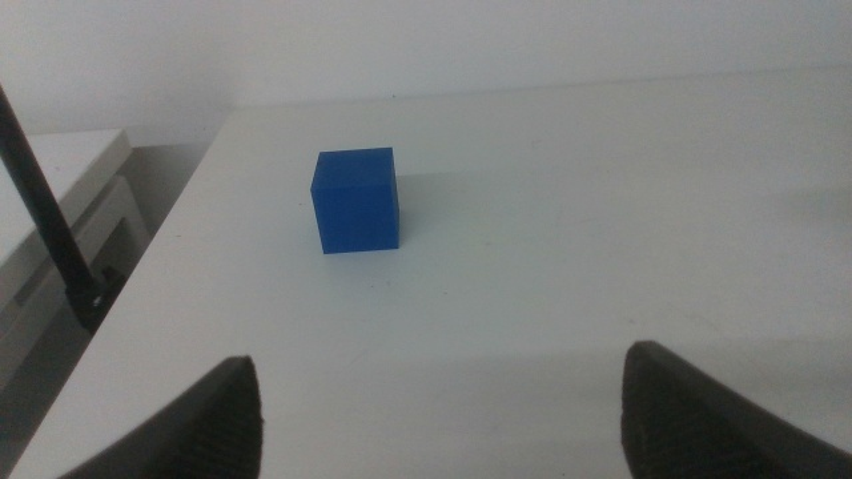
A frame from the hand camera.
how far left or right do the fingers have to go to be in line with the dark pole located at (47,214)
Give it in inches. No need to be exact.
10 in to the left.

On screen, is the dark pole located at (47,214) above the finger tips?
Yes.

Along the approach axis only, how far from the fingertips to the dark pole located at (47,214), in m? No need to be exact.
About 0.27 m.

